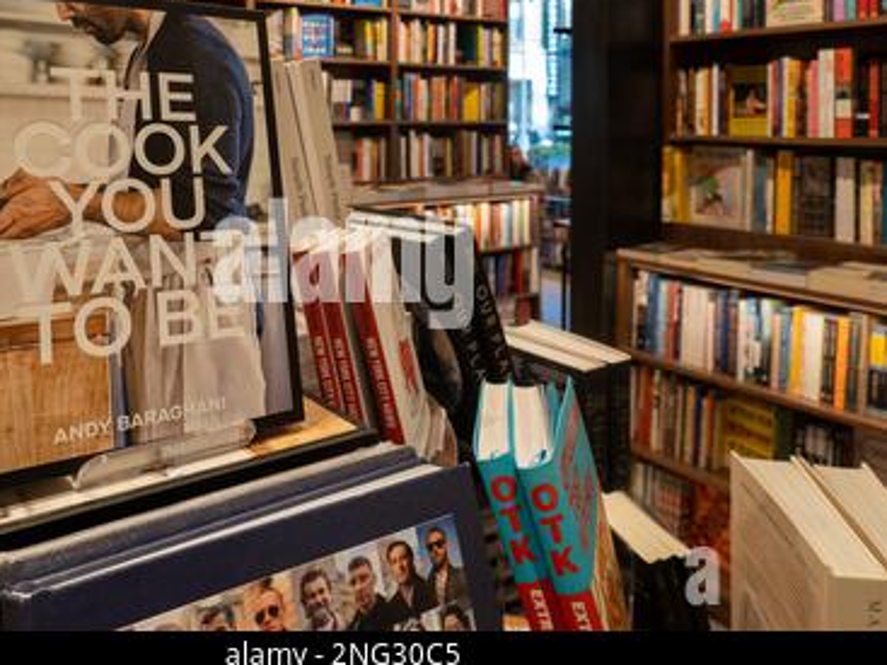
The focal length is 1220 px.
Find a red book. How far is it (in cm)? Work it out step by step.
Pixel: (569, 513)
Endpoints: (540, 390), (600, 629)
Size in the image = sqrt((600 - 540)^2 + (629 - 390)^2) = 246 px
True size: about 20.0 cm
Distance from the camera = focal length * true size / size in the image = 1220 * 20.0 / 246 = 99.2 cm
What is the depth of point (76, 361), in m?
0.968
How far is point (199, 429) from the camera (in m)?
1.020
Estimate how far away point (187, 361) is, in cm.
101.9
